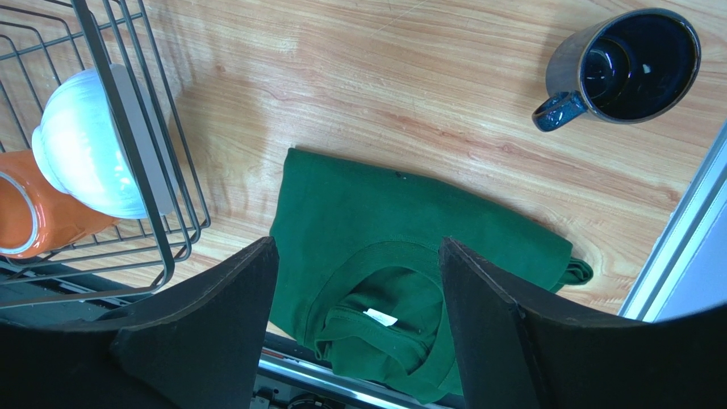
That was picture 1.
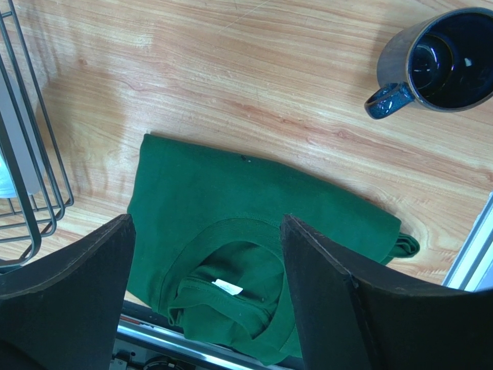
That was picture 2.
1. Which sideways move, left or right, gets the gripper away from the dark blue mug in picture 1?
left
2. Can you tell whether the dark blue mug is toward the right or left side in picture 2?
right
